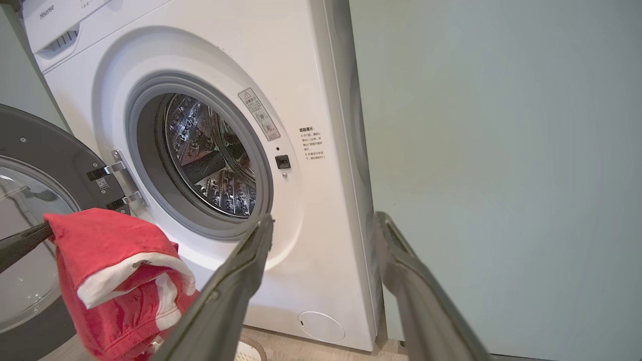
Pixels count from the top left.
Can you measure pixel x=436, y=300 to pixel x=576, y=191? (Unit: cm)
35.7 cm
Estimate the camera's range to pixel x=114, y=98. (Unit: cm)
46.0 cm
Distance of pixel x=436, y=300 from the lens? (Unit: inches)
2.4 in
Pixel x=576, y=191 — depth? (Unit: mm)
282 mm
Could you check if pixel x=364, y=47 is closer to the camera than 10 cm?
no
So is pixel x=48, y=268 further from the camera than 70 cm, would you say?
no
